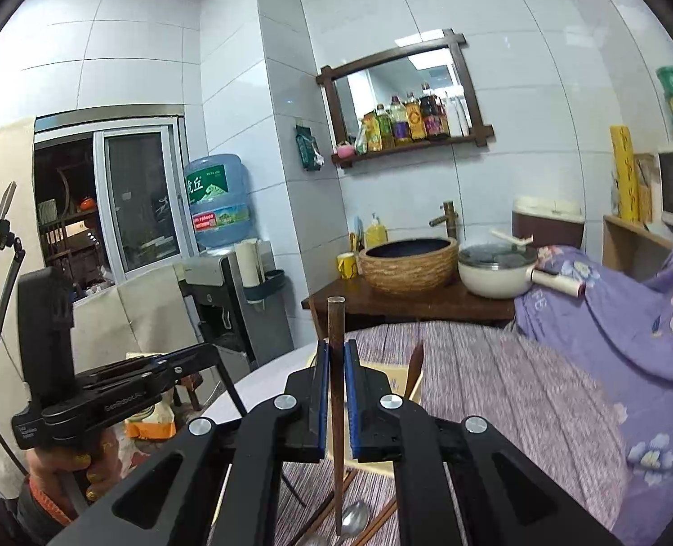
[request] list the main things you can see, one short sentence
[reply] A gripper holding a brown stick, a round table with a spoon and utensils, a basin, a white pot, a water jug, a mirror with bottles, and a sliding window.
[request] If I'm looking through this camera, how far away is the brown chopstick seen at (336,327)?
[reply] roughly 4.8 inches
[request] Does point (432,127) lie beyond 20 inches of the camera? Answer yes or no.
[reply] yes
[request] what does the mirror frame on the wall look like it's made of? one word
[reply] Wood
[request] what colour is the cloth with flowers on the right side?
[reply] purple, with pale flowers
